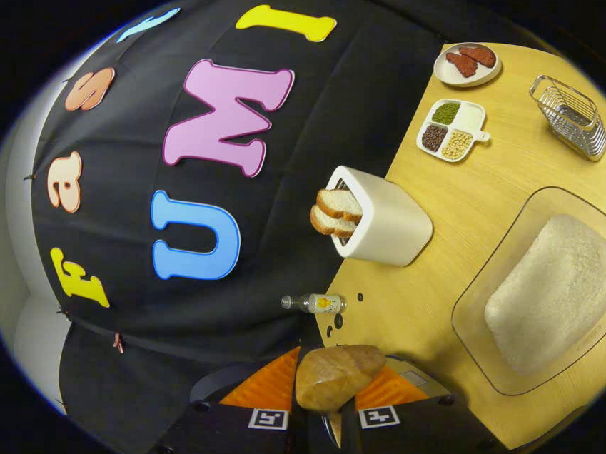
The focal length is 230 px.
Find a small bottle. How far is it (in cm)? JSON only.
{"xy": [313, 303], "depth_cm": 60.9}
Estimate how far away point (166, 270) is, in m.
0.633
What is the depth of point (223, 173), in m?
0.547
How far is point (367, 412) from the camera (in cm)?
6.0
